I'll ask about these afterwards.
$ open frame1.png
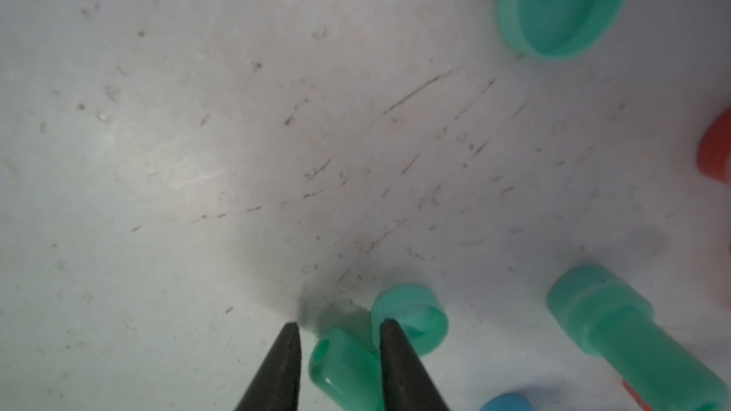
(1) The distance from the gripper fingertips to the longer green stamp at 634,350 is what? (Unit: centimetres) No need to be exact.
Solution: Roughly 9 cm.
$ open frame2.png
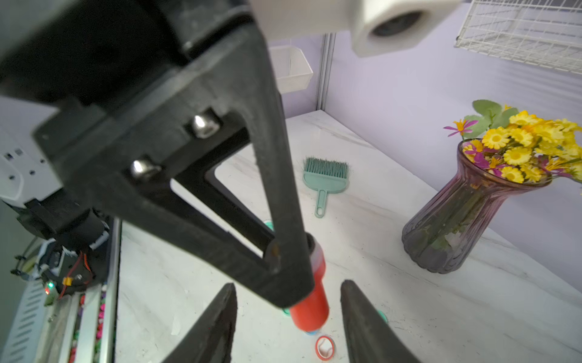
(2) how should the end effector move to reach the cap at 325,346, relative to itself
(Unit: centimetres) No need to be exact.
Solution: Travel 5 cm right, 25 cm down and 10 cm forward.
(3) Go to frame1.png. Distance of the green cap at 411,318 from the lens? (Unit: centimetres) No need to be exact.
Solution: 10 cm from the camera.
